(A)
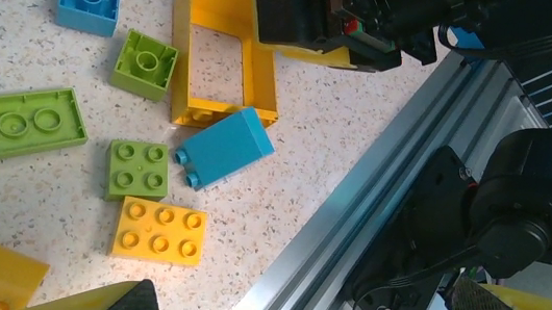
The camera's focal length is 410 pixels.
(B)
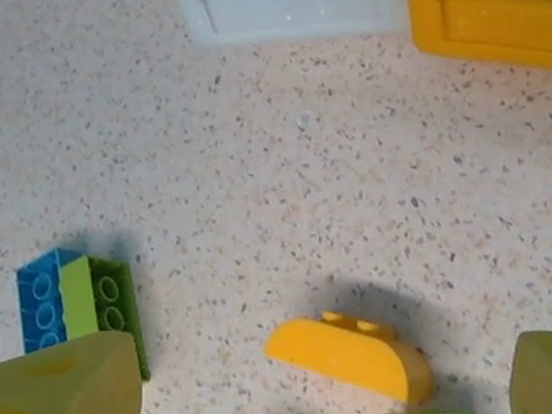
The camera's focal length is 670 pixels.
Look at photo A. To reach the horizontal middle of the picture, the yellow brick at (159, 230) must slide right.
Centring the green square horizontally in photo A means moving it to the right.
